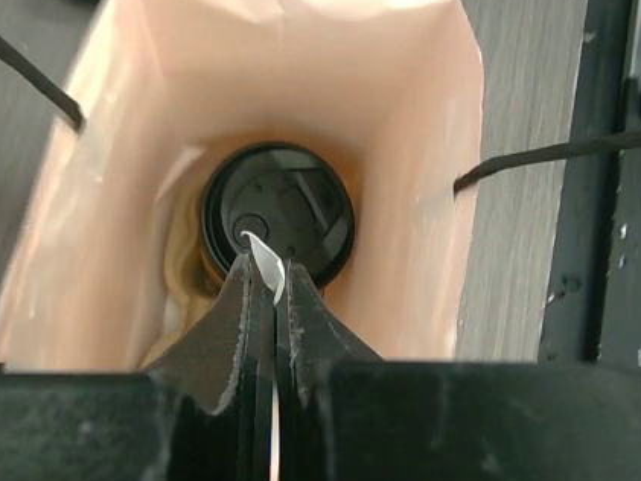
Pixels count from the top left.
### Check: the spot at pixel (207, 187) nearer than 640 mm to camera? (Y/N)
Y

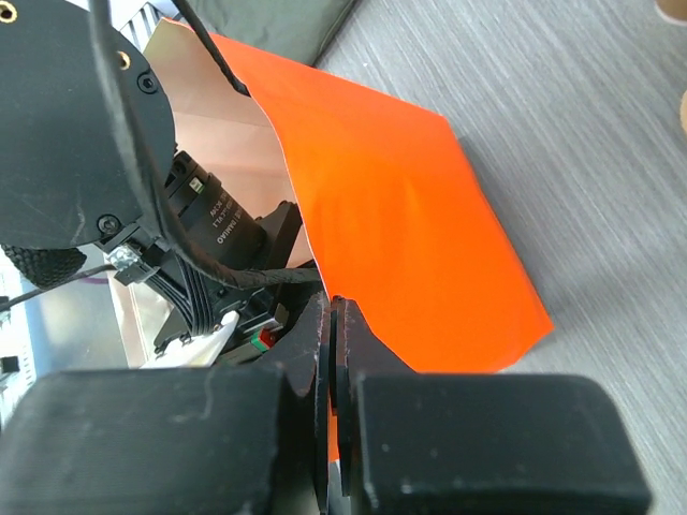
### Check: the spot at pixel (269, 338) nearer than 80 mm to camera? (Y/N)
N

